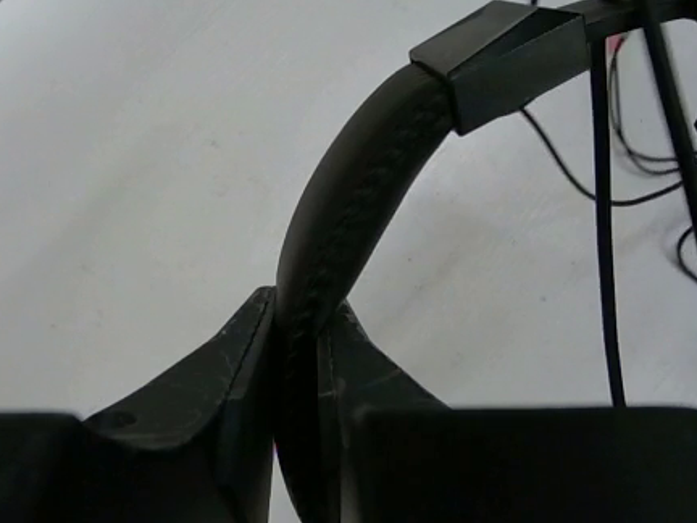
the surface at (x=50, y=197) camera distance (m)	0.452
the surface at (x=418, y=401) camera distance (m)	0.083
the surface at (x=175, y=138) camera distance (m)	0.457
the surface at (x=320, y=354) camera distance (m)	0.102
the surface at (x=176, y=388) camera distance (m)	0.087
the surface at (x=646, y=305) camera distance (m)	0.436
